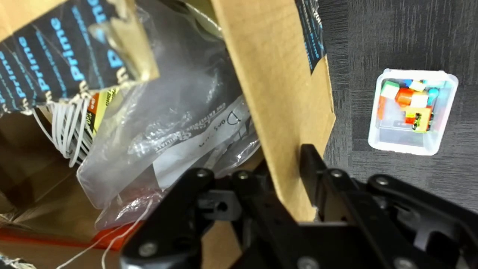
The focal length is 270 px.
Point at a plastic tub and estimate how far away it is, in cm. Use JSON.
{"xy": [394, 136], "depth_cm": 122.3}
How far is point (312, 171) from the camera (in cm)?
13.8
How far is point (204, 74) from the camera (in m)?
0.199
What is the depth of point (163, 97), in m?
0.199
